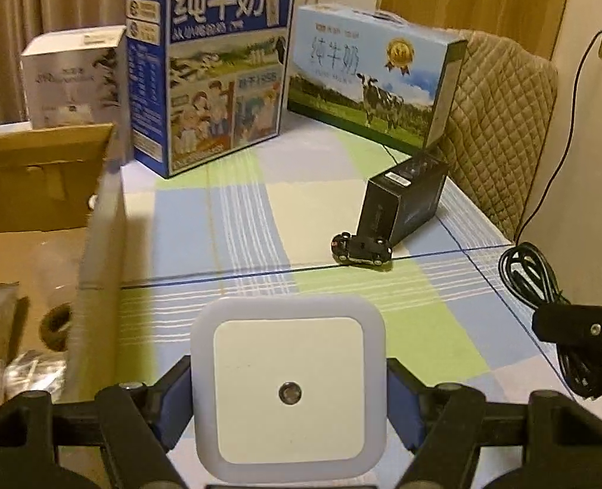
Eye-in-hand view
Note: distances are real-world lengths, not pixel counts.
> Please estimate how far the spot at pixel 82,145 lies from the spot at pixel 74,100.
15.3 cm
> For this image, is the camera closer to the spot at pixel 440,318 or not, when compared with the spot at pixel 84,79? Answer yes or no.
yes
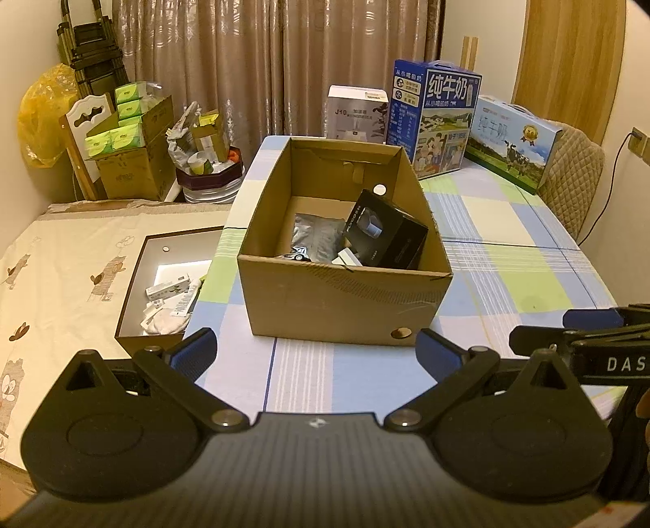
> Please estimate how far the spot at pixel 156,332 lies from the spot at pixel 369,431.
69.1 cm
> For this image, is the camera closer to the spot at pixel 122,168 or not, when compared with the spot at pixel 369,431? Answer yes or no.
no
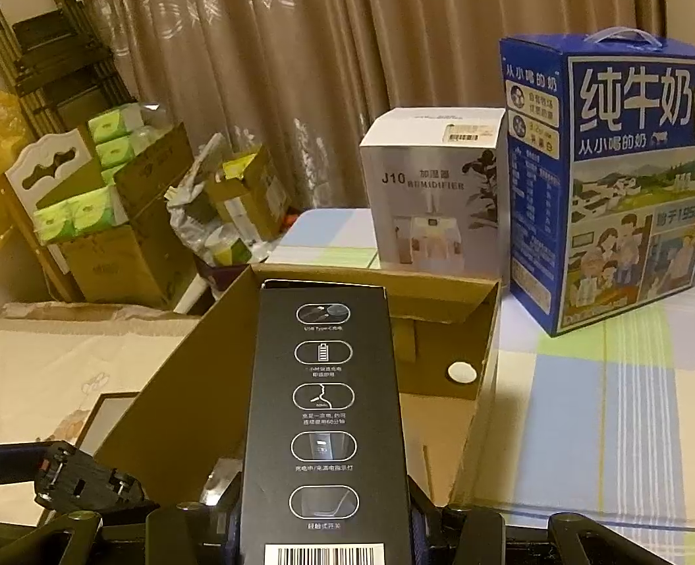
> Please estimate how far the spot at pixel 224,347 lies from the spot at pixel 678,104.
46.2 cm
